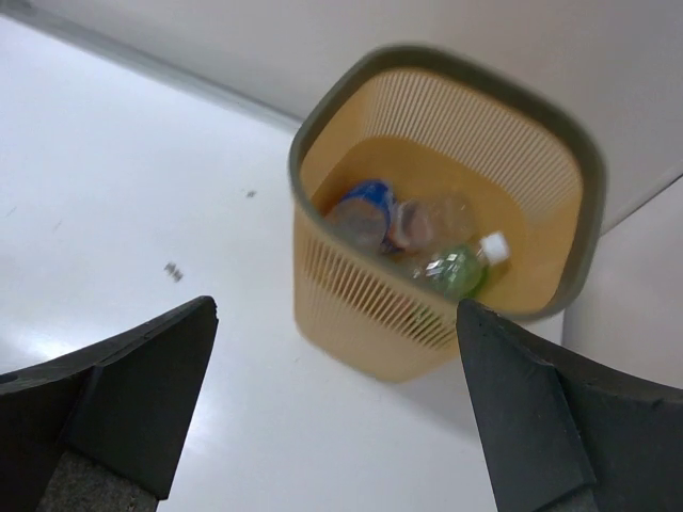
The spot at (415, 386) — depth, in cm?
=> approximately 54.9 centimeters
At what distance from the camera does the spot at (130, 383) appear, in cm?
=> approximately 9.3 centimeters
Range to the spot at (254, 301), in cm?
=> approximately 56.4 centimeters
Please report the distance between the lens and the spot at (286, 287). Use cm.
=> approximately 58.3 centimeters
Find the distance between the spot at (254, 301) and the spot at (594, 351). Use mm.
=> approximately 481 millimeters
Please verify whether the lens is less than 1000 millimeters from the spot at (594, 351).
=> yes
